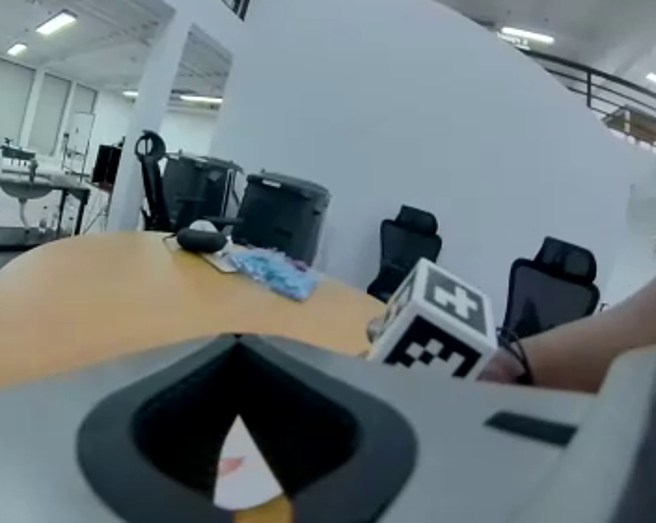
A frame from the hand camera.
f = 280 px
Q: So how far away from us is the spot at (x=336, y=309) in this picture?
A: Looks like 76 centimetres.
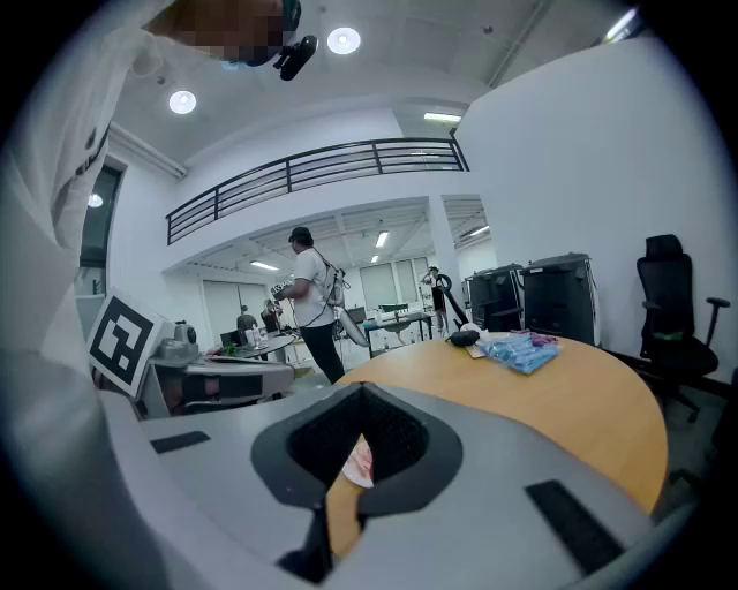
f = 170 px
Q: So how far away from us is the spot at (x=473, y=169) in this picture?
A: Looks like 228 centimetres.
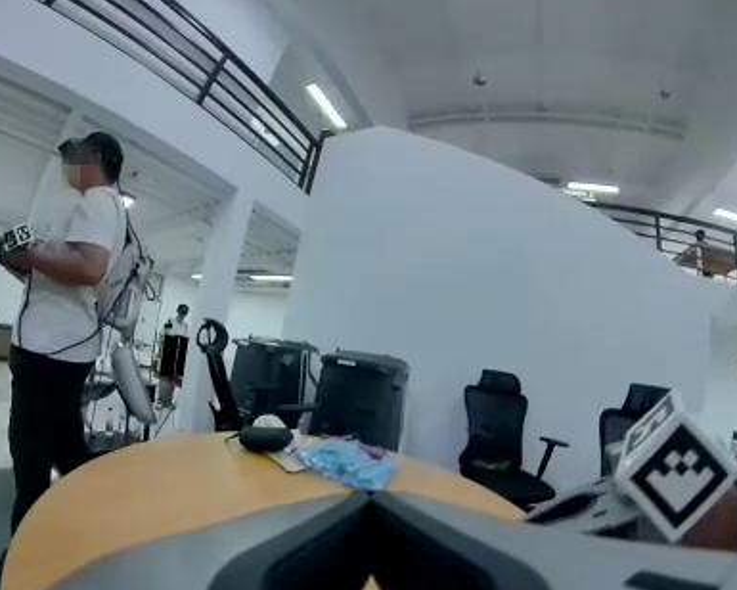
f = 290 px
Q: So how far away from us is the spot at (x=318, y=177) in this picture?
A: Looks like 350 centimetres.
